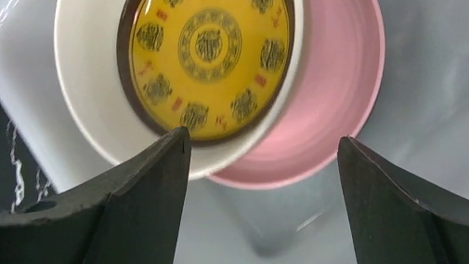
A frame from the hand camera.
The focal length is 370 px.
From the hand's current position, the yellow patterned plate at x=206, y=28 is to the left.
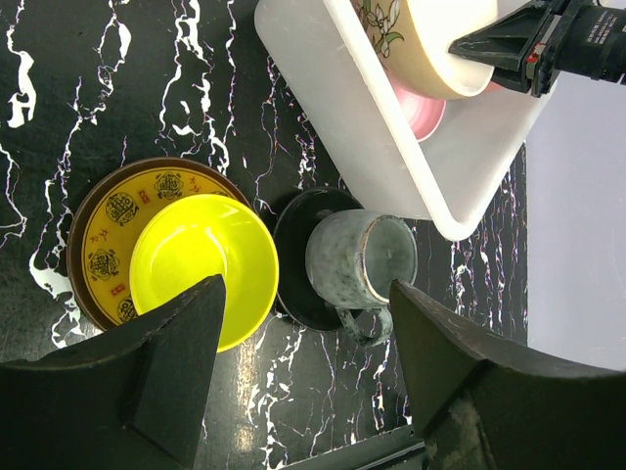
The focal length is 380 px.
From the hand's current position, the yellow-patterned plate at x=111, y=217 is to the left.
